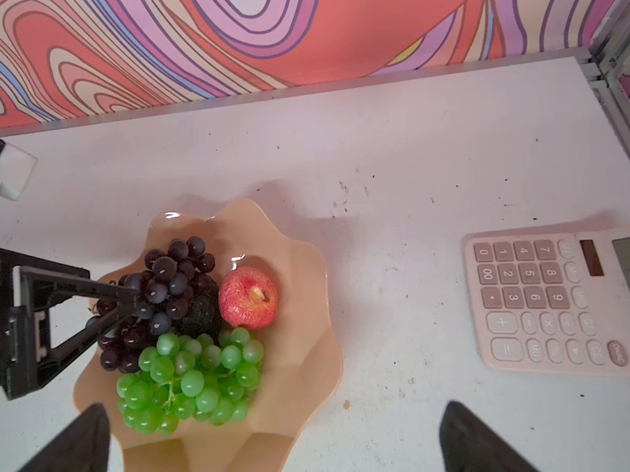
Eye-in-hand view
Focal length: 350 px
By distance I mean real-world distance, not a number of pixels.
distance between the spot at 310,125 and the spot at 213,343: 12 inches
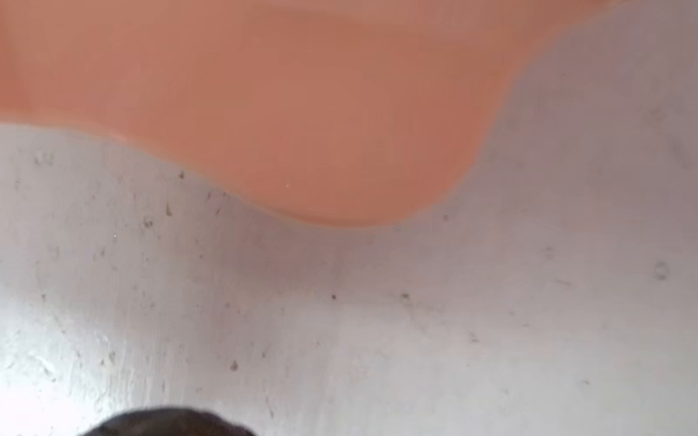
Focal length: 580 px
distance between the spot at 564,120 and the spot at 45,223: 6 inches
